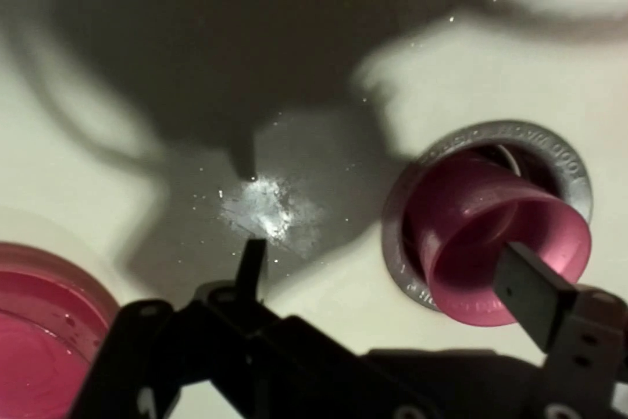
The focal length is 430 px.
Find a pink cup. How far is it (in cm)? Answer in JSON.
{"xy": [471, 238], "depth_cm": 22.5}
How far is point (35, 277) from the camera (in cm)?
19.6
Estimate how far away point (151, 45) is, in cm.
17.7
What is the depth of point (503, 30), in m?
0.18
